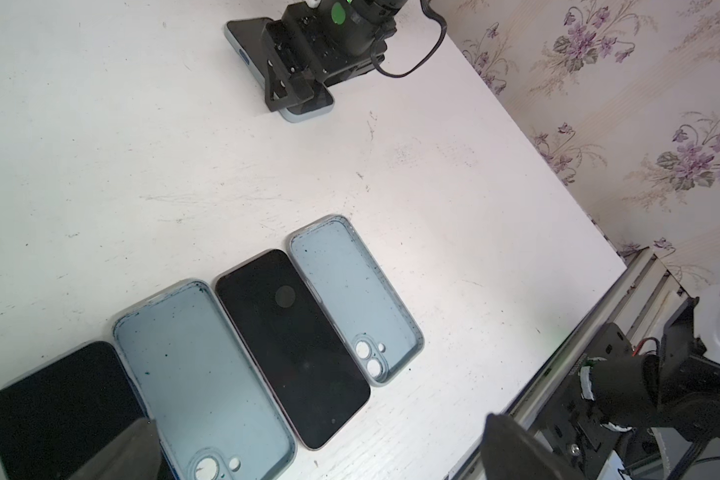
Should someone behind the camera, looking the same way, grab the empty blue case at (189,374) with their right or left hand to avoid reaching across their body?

Left

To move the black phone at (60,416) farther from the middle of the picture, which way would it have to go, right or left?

Left

